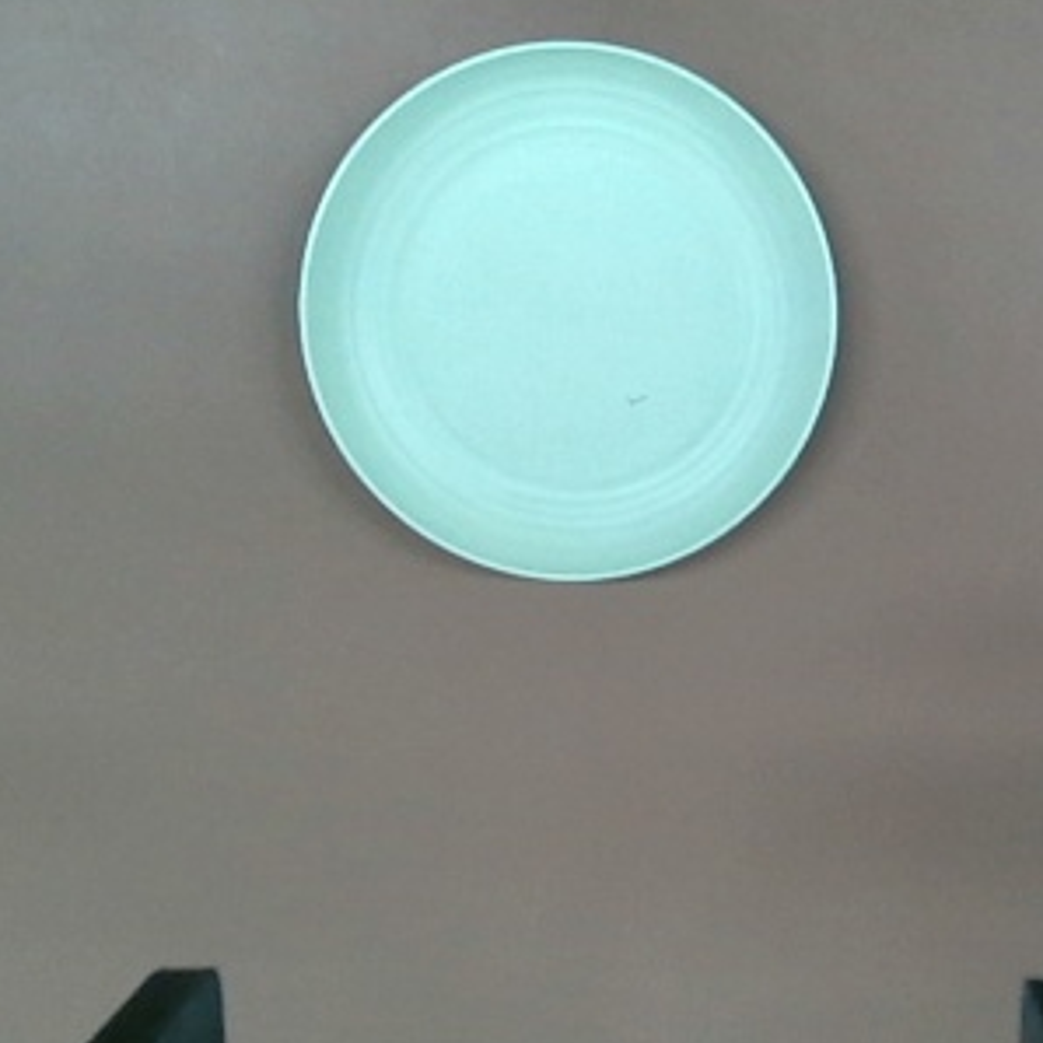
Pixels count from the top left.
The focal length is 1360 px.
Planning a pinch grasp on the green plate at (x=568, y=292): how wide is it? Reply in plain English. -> 8.9 in wide.
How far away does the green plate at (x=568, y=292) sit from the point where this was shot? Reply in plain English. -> It's 23.0 in away.
